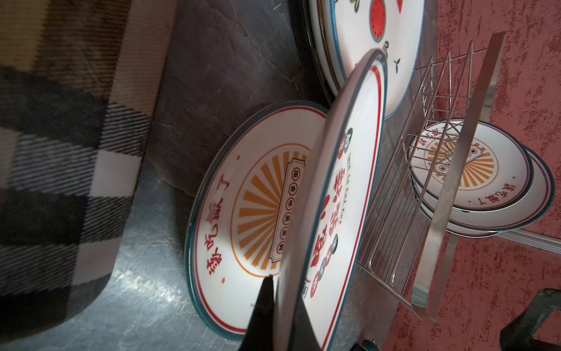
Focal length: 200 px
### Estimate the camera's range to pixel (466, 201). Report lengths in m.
0.343

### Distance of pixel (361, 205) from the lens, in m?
0.212

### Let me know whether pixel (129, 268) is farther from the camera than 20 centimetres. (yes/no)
no

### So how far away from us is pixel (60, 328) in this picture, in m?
0.102

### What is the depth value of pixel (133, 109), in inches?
3.1

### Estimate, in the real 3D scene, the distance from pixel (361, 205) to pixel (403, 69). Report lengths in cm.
17.8

